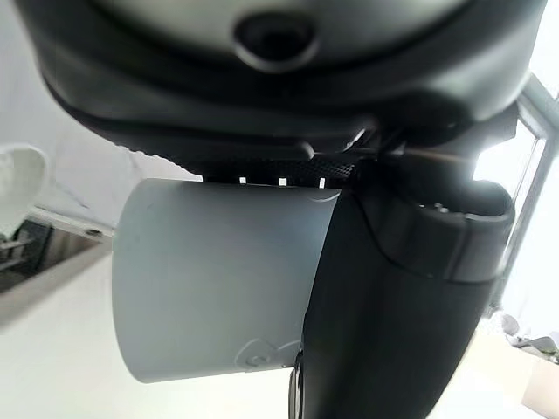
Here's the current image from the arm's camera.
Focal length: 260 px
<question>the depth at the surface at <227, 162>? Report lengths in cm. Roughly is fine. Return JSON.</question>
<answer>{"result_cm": 8}</answer>
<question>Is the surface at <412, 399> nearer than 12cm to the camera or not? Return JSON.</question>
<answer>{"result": true}</answer>
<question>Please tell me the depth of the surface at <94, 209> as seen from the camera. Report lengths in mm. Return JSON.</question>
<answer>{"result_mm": 550}</answer>
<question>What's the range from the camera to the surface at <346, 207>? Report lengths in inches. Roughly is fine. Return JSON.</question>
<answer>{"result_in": 3}</answer>
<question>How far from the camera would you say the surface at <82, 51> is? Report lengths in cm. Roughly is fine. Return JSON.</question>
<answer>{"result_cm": 4}</answer>
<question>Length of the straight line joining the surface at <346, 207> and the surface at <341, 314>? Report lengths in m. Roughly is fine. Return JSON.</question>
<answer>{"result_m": 0.03}</answer>
